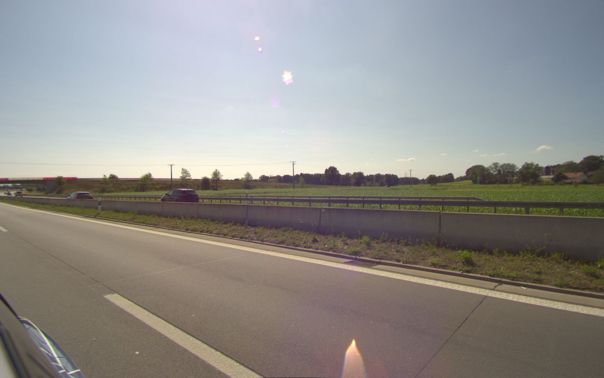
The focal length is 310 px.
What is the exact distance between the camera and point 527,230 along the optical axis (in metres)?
6.16

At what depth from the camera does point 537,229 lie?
6.04 m

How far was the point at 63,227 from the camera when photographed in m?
14.3

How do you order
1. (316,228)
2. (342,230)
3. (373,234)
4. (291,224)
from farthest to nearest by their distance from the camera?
(291,224), (316,228), (342,230), (373,234)

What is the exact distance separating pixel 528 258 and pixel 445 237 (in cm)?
159

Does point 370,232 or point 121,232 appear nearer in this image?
point 370,232

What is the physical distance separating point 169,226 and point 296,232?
21.7ft

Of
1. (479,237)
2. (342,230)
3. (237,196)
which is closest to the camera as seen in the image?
(479,237)

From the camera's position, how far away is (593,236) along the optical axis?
5551 millimetres

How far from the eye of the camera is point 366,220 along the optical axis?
8471 millimetres

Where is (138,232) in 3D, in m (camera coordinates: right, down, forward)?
(-6.09, 1.66, 12.04)

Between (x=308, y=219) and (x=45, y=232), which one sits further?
(x=45, y=232)

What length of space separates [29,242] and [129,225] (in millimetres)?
5625

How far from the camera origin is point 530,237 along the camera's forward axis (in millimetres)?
6098

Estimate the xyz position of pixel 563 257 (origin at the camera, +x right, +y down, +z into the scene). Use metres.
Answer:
(4.67, 1.19, 5.51)

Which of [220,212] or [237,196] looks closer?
[220,212]

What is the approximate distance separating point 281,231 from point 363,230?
278 centimetres

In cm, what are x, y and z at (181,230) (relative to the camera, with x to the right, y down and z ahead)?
(-461, 163, 1246)

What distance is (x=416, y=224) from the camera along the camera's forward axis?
762 centimetres

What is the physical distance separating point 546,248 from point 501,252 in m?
0.72

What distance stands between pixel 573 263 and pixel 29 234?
16179mm

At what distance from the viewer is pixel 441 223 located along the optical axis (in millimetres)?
7238

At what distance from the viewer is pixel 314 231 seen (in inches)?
340
